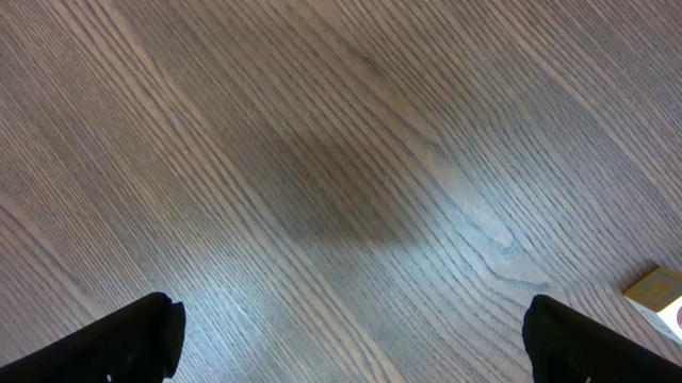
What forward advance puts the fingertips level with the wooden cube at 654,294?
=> 0.092 meters
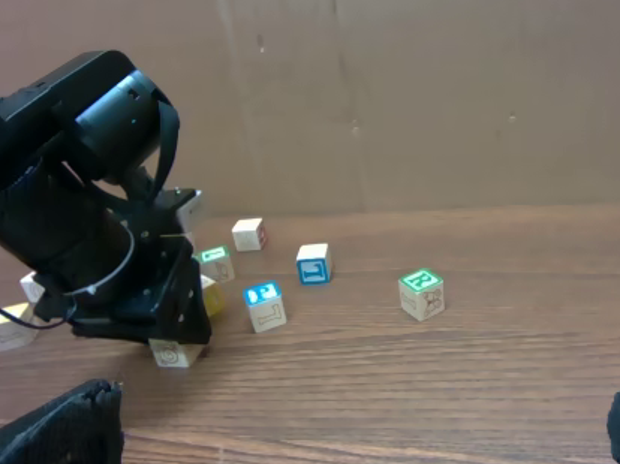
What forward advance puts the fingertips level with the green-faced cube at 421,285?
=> 0.288 meters
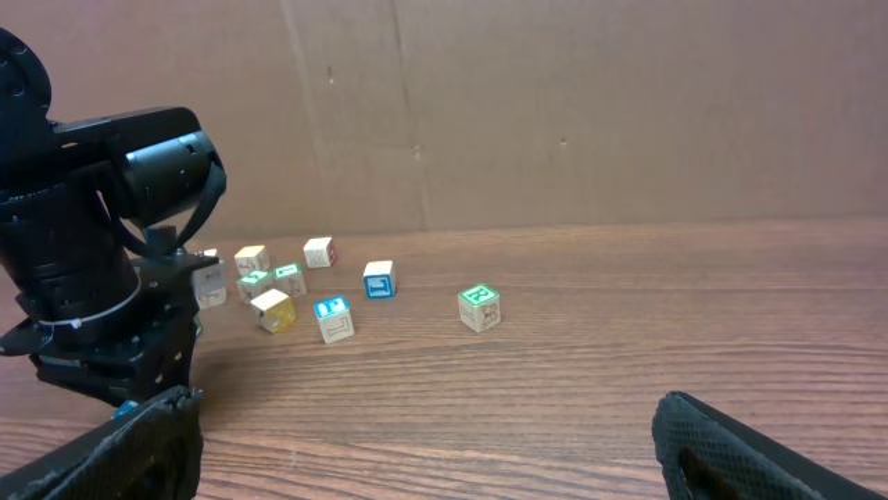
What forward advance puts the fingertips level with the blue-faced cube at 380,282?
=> 0.358 meters
